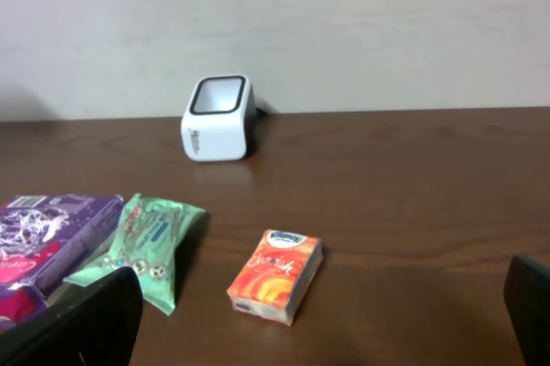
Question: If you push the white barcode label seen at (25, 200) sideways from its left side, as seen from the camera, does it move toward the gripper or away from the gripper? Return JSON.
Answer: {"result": "toward the gripper"}

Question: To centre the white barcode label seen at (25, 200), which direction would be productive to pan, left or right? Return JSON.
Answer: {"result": "left"}

